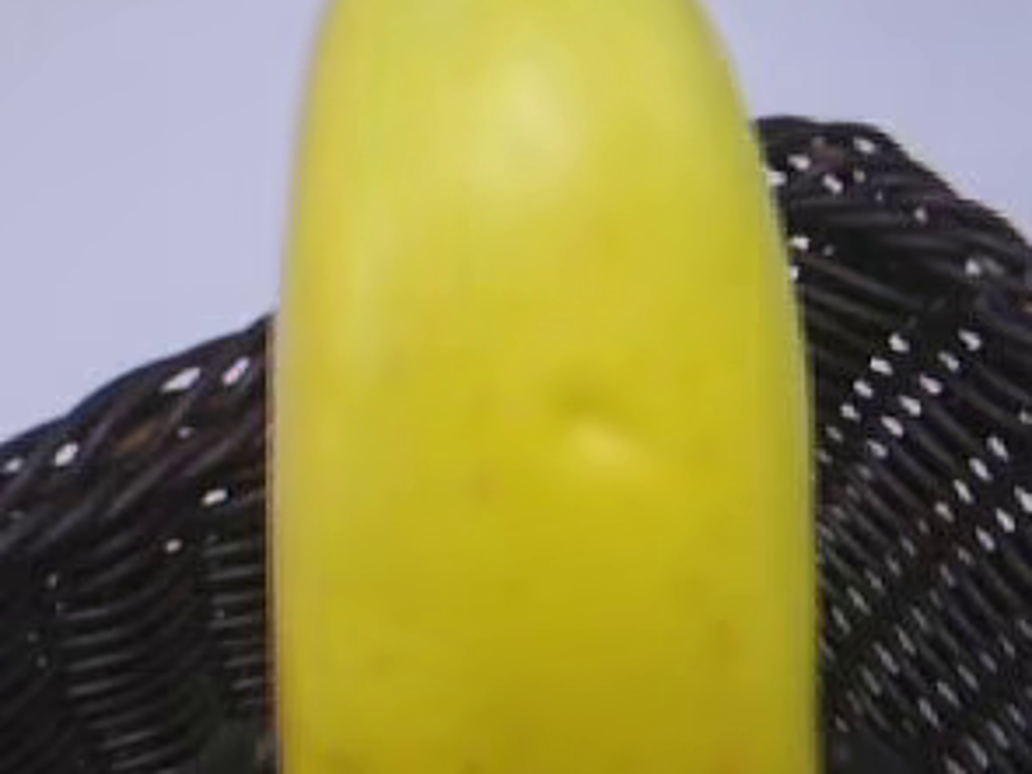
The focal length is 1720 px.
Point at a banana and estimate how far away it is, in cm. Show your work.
Position in the image: (540, 527)
Endpoints: (270, 514), (808, 503)
Span in pixels = sqrt((808 - 270)^2 + (514 - 503)^2) = 538 px
True span ≈ 3.0 cm
Distance from the camera = focal length * true span / span in pixels = 1720 * 3.0 / 538 = 9.6 cm
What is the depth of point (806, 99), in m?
0.403
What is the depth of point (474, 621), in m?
0.089
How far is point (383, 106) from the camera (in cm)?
9.3
